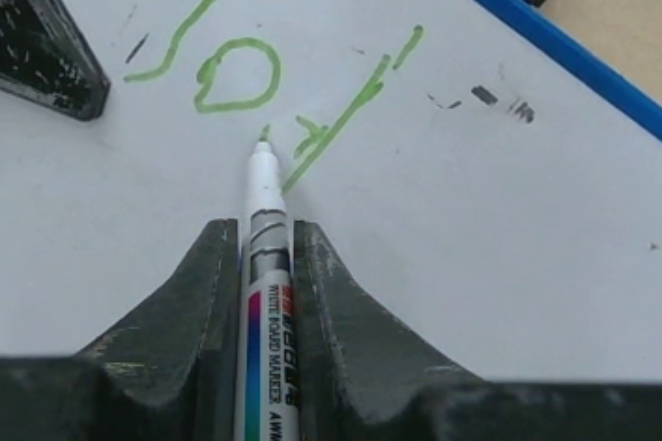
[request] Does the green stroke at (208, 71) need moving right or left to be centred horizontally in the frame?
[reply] right
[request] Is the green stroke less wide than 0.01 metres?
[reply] No.
